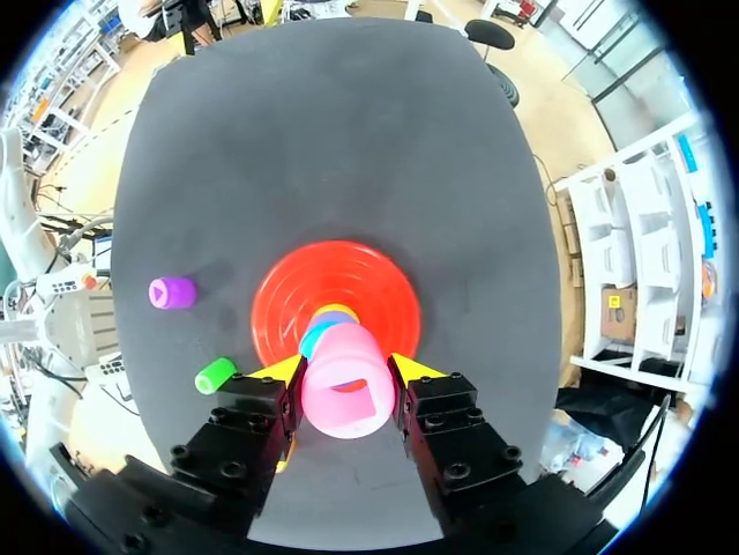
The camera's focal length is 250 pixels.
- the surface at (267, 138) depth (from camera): 25.8 centimeters.
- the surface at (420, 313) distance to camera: 25.4 centimeters.
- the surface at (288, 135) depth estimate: 26.0 centimeters.
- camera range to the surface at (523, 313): 26.0 centimeters.
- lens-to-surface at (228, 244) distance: 24.9 centimeters.
